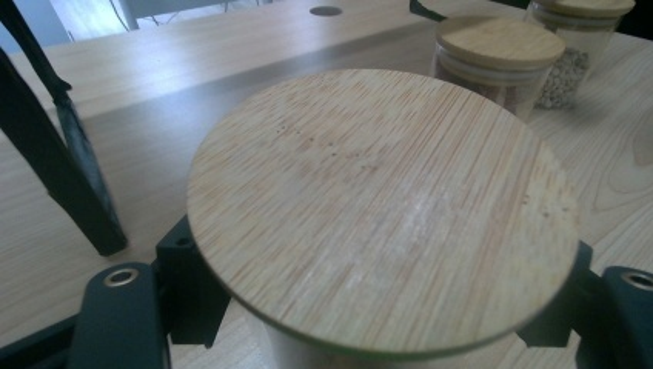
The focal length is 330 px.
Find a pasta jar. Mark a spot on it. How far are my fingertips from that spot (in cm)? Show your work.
Where the fingertips would meet: pixel (356, 203), depth: about 11.2 cm
Pasta jar: pixel (498, 53), depth: about 16.7 cm
Ahead = object depth - fingertip depth = 16.7 - 11.2 = 5.5 cm
Right of the fingertips: about 7.7 cm
Down from the fingertips: about -7.3 cm
Distance = sqrt(ahead^2 + right^2 + down^2) = sqrt(5.5^2 + 7.7^2 + (-7.3)^2) = 12.0 cm
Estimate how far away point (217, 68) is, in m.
0.34
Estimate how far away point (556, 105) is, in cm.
28.8
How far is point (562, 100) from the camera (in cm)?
28.5
